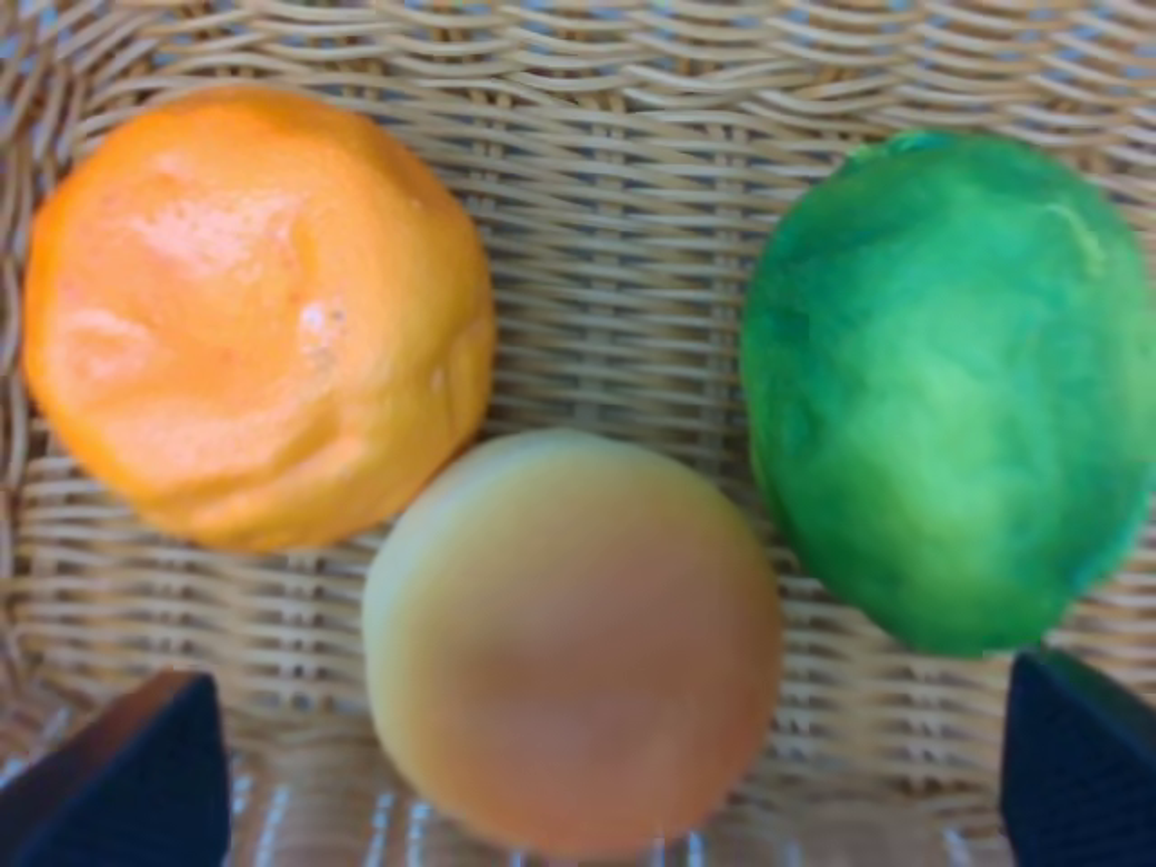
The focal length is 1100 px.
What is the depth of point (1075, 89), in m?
0.20
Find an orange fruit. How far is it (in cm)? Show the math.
Pixel: (259, 306)
Edges: (90, 157), (427, 481)
Size in the image = sqrt((427 - 90)^2 + (481 - 157)^2) = 467 px
Physical size: about 6.7 cm
Distance from the camera = focal length * physical size / size in the image = 1100 * 6.7 / 467 = 15.8 cm
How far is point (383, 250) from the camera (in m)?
0.16
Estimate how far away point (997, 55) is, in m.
0.20
